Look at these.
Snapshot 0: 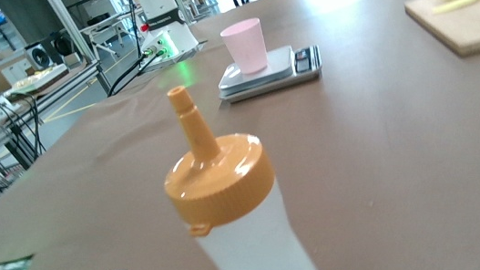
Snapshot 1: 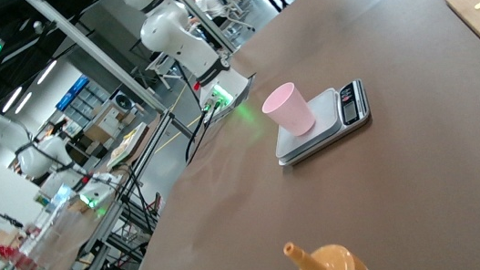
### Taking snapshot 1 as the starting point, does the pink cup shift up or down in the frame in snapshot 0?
up

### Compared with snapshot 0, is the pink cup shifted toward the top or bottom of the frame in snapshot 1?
bottom

